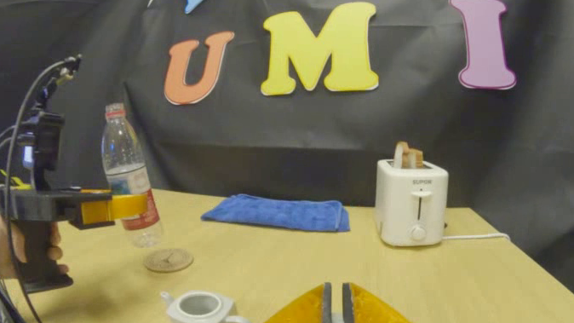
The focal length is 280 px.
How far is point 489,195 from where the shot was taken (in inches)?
21.62

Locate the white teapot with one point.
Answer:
(203, 314)

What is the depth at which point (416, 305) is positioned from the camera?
26.5 centimetres

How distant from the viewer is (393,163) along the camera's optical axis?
1.897 ft

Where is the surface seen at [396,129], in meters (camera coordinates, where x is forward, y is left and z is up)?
(0.636, -0.273, 0.095)

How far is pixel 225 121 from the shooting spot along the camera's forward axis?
0.872 m

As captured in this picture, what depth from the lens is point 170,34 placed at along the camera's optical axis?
3.412ft

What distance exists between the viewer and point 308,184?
30.22 inches

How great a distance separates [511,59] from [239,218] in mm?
800

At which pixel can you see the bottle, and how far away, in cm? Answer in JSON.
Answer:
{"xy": [129, 173], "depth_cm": 32.0}

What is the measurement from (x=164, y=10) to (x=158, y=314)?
139.6 cm

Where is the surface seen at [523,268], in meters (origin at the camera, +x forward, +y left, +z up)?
(0.276, -0.369, -0.200)

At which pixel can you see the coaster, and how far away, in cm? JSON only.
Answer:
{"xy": [168, 261], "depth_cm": 41.2}

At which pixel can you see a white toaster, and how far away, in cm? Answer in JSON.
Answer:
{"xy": [411, 203], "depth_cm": 43.2}

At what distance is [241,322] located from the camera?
0.672 feet

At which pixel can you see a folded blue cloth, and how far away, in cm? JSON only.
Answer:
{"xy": [276, 212], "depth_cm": 64.6}

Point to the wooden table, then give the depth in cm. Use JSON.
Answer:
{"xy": [490, 296], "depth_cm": 23.8}

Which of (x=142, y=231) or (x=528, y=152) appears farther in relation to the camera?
(x=528, y=152)

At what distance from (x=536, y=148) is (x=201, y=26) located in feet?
4.101

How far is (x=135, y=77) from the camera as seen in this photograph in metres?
1.054

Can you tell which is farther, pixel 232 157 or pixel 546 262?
pixel 232 157

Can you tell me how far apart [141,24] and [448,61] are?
1.399 meters
